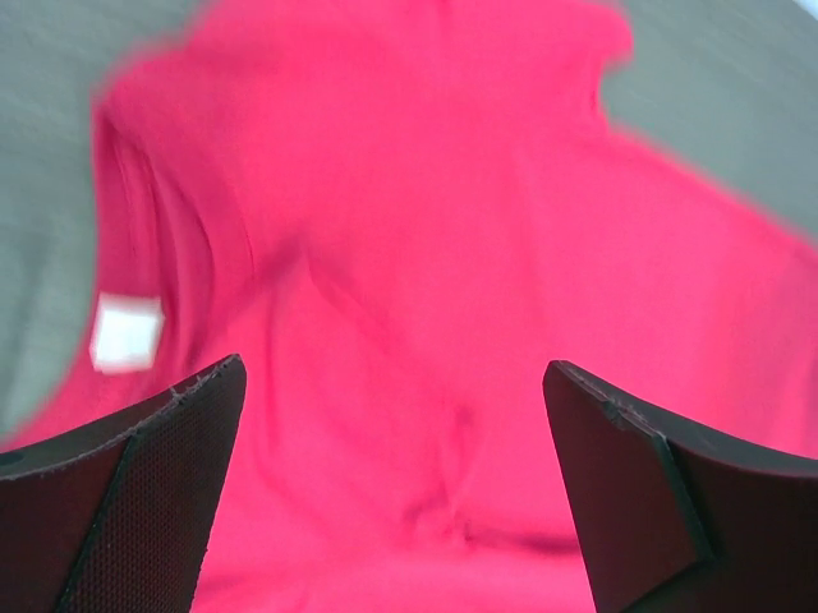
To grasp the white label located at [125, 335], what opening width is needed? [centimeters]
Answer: 2.8
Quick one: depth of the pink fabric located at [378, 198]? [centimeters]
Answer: 27.3
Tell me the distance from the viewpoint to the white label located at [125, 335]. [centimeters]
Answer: 21.5
